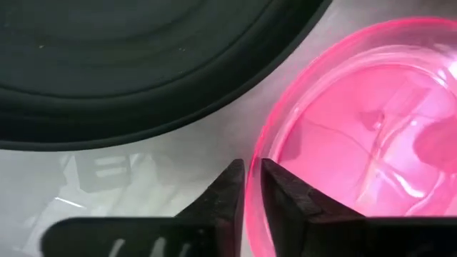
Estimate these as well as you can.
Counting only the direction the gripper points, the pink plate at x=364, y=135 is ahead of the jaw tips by 0.02 m.
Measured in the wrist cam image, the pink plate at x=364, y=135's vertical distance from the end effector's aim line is 0.01 m up.
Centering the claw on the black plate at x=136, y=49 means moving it 0.05 m left and 0.05 m up.
